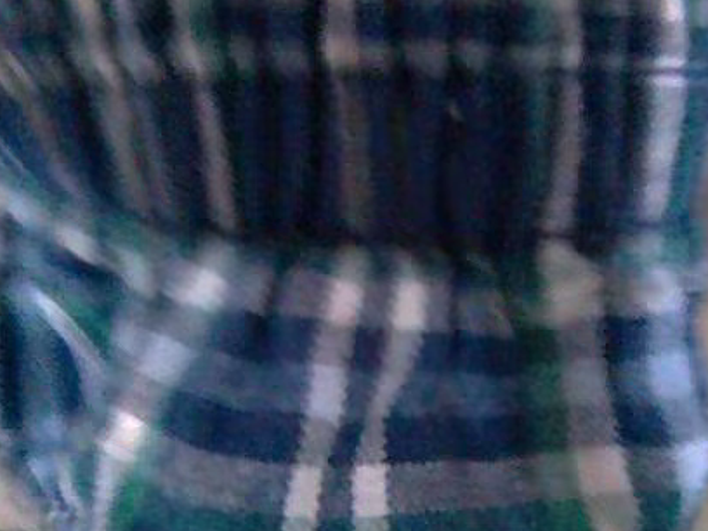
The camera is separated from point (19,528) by 638 millimetres.
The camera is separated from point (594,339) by 64 millimetres.
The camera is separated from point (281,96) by 68 millimetres.
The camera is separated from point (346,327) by 64 millimetres.
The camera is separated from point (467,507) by 60 millimetres.
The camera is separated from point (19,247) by 83 millimetres.
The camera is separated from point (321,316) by 65 millimetres.
